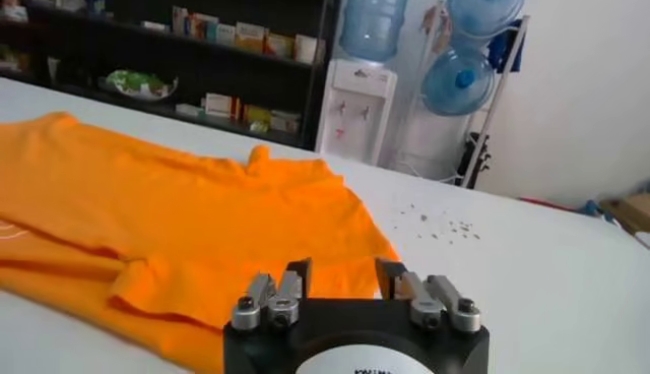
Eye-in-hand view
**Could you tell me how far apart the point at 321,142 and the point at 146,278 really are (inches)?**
about 52 inches

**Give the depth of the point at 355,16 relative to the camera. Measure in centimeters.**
about 138 centimeters

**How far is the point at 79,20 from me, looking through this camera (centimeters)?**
about 183 centimeters

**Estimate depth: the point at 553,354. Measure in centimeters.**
about 28 centimeters

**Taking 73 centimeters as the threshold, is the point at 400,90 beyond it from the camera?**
yes

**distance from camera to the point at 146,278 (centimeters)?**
about 26 centimeters

